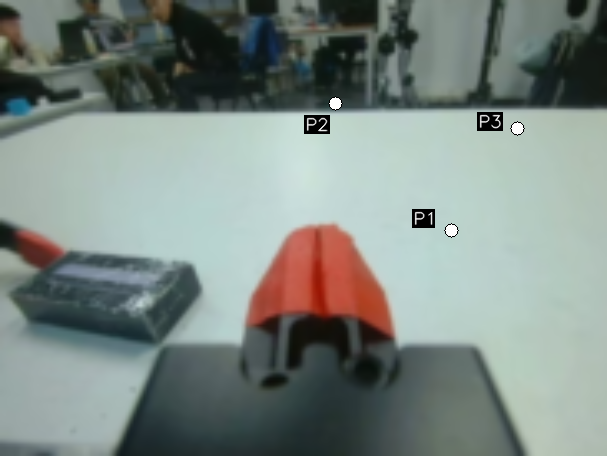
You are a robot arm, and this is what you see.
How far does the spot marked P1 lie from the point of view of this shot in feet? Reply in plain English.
Roughly 1.0 ft from the viewpoint.
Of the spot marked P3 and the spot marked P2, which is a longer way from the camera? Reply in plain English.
I think the spot marked P2.
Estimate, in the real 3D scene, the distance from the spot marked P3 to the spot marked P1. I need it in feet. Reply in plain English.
Approximately 1.1 ft.
